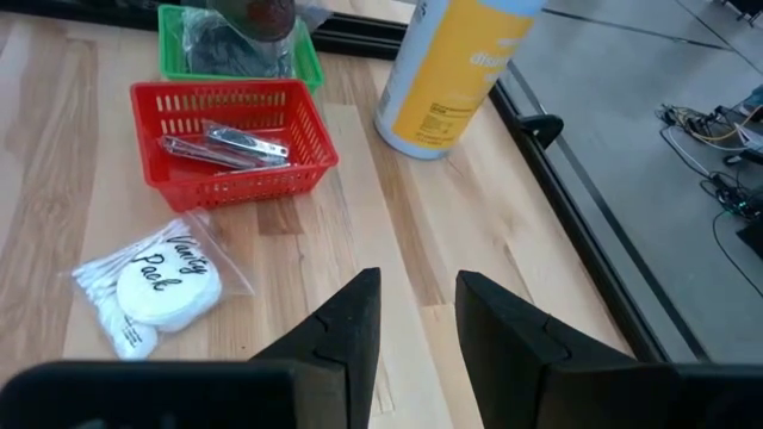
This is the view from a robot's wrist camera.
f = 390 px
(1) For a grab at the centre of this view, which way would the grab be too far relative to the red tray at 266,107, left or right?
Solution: right
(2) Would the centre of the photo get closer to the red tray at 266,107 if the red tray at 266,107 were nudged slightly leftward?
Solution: no
